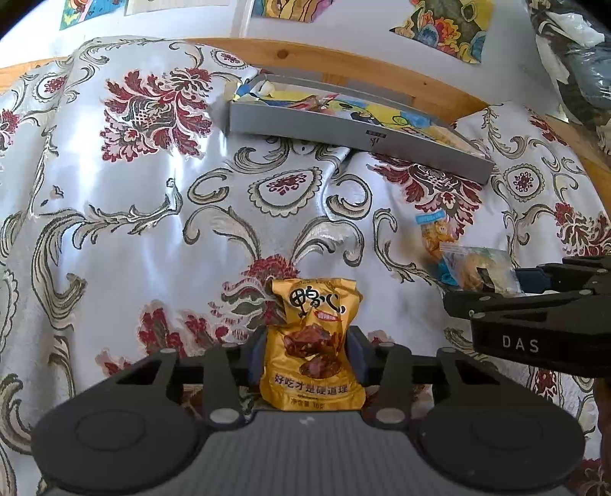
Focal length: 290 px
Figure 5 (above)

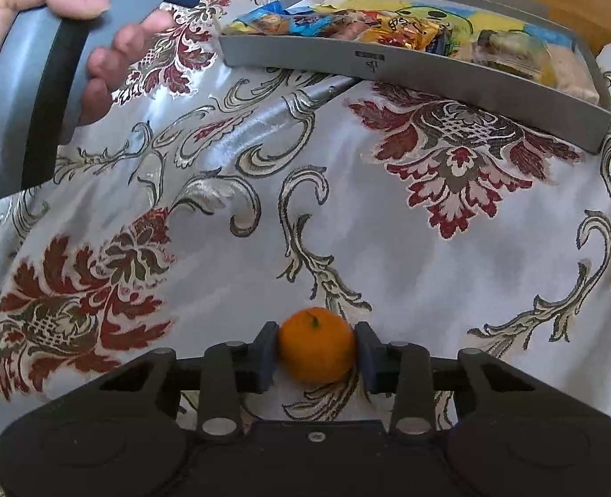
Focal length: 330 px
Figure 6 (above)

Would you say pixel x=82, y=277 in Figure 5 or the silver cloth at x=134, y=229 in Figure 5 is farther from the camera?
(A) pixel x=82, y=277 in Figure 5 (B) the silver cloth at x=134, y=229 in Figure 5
(B) the silver cloth at x=134, y=229 in Figure 5
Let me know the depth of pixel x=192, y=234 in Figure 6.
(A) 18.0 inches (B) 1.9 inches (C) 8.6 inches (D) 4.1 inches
(C) 8.6 inches
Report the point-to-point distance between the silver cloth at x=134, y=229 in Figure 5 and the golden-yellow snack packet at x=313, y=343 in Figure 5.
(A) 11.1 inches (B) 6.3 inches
(B) 6.3 inches
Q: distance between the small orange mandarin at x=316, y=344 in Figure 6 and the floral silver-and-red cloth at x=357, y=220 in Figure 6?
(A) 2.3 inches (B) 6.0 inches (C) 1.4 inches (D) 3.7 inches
(D) 3.7 inches
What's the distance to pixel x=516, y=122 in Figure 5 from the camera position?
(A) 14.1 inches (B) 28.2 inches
(A) 14.1 inches
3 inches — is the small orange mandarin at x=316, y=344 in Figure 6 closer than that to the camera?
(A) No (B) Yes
(A) No
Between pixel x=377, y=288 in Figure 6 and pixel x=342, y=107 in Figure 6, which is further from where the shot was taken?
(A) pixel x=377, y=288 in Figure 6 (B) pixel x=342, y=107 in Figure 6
(B) pixel x=342, y=107 in Figure 6
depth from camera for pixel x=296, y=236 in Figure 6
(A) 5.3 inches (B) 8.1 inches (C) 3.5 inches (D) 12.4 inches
(B) 8.1 inches
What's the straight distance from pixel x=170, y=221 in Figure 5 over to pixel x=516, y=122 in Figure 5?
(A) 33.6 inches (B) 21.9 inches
(B) 21.9 inches
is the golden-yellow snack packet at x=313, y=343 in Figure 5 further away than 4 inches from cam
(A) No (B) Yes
(B) Yes
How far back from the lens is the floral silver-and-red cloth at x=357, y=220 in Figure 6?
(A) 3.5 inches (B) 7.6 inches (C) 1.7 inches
(B) 7.6 inches
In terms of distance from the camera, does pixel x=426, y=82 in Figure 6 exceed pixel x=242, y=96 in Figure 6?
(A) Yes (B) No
(B) No
